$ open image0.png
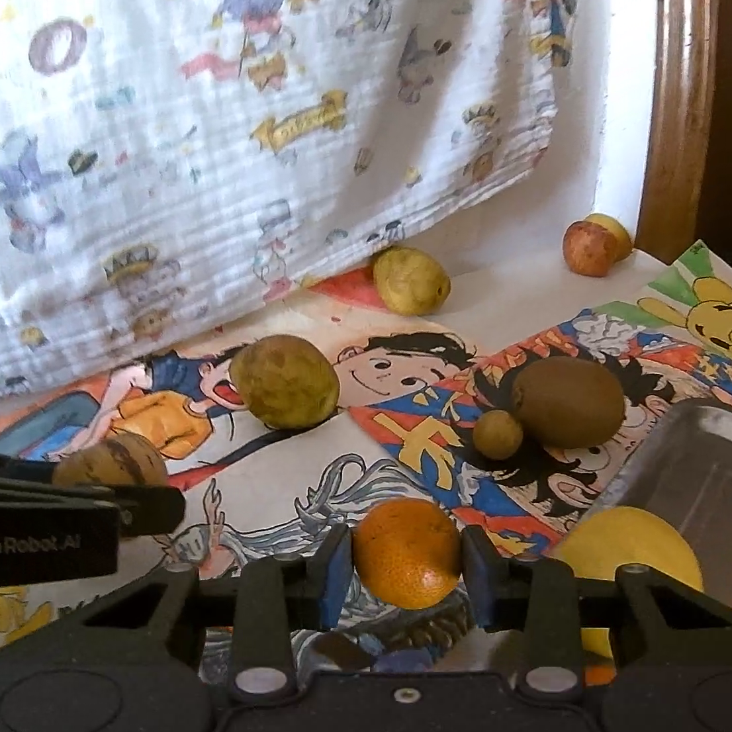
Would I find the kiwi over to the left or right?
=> right
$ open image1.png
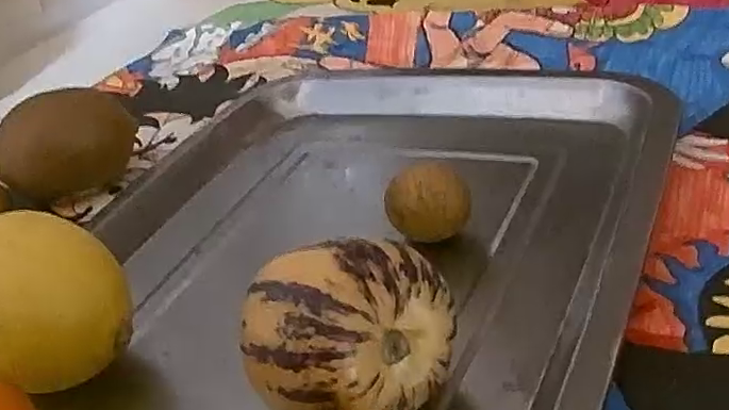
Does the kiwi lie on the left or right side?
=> left
